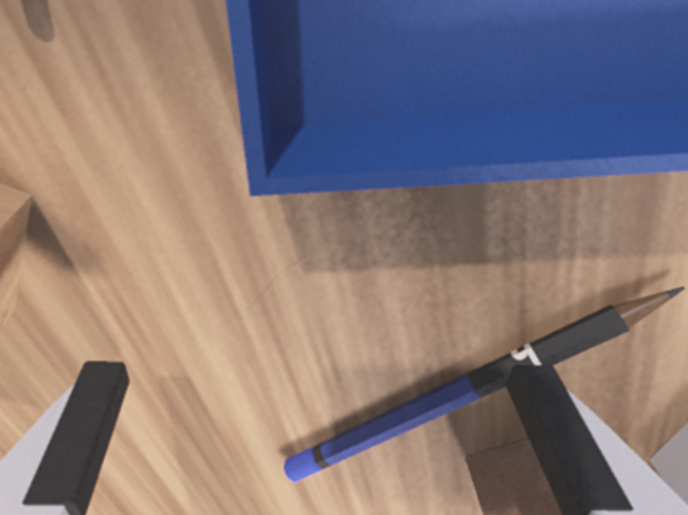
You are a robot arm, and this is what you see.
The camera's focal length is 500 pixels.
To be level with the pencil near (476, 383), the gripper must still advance 1.6 centimetres.
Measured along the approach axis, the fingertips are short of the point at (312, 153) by 0.6 centimetres.
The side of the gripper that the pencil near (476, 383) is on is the right.
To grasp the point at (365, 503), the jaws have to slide right.
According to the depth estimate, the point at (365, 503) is 19.8 centimetres from the camera.
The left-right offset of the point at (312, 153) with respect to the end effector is 0.3 centimetres left.
